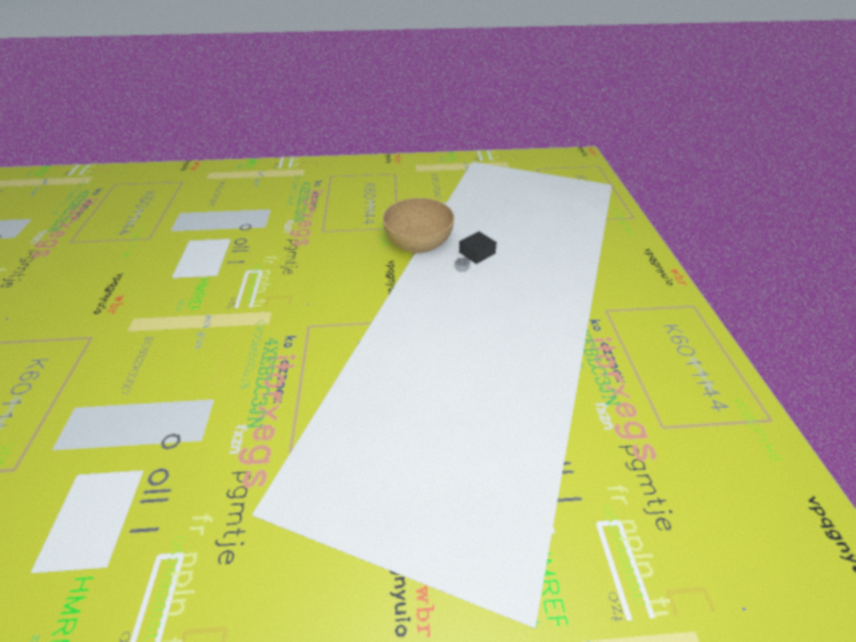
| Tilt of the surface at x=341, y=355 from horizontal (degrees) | 1° |
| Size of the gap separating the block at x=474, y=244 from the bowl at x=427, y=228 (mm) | 13 mm |
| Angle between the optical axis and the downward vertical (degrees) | 45° |
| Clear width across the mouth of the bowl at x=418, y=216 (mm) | 80 mm |
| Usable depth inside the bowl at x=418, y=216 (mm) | 30 mm |
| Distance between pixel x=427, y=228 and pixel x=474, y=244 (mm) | 74 mm |
